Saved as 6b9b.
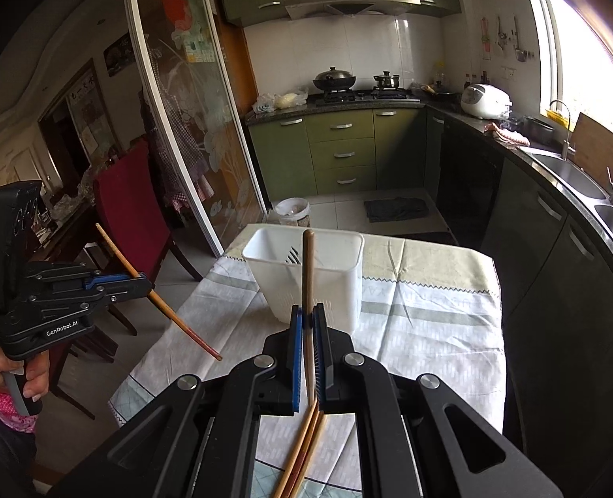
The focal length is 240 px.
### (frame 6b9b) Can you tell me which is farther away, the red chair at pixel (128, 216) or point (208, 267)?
Point (208, 267)

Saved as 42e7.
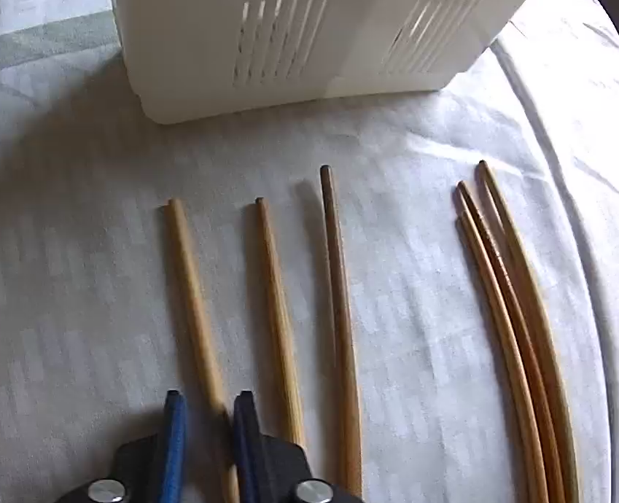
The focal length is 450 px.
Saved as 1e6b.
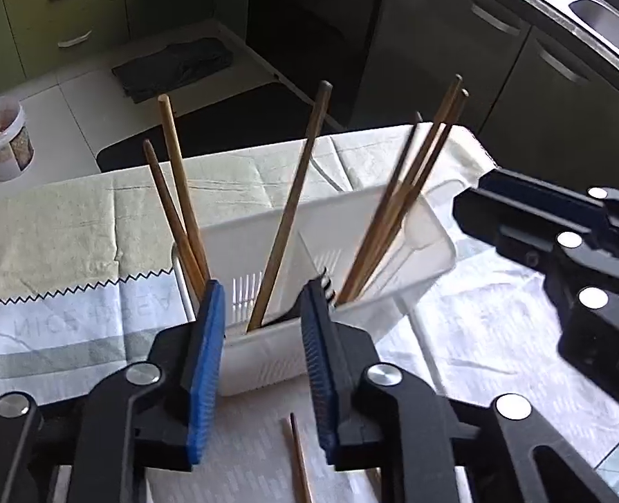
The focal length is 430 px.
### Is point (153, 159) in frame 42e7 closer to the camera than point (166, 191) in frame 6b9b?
Yep

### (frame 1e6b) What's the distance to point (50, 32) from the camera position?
1.2 m

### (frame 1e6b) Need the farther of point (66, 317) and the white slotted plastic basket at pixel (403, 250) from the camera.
Point (66, 317)

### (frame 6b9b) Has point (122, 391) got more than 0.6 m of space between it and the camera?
Nope

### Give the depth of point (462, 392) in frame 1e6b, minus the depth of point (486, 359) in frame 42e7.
0.2 m

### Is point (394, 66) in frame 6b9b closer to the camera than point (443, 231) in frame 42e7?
Nope

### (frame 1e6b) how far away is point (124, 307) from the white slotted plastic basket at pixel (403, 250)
0.2 m

